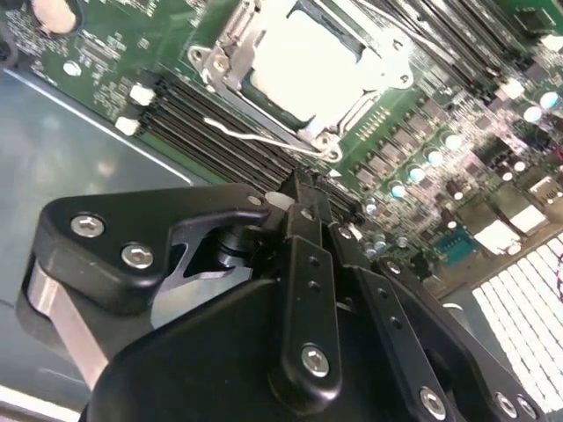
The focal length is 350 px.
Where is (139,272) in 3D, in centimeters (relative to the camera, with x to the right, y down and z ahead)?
(-2.7, 1.2, 6.7)

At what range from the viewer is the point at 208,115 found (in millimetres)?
199

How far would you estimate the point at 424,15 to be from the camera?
0.165 metres

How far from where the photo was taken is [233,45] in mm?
172

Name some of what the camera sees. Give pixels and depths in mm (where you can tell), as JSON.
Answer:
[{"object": "thin wire locking lever", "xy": [265, 140]}, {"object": "cpu cover", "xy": [230, 53], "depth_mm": 175}]

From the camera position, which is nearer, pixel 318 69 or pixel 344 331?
pixel 344 331

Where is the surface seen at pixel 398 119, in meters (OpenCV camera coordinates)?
(0.067, -0.051, 0.195)

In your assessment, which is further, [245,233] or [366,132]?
[366,132]

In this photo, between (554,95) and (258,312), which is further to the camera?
(554,95)

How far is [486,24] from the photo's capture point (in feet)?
0.543

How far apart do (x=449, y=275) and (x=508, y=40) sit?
0.472 feet

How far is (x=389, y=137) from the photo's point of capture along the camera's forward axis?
201 mm

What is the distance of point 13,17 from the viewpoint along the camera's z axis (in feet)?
0.572

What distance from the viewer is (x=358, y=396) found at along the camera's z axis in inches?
2.61

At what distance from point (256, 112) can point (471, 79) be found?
0.376ft

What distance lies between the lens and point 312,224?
11.8 cm

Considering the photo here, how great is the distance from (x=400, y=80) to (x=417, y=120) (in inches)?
0.92

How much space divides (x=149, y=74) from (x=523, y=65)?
181 mm
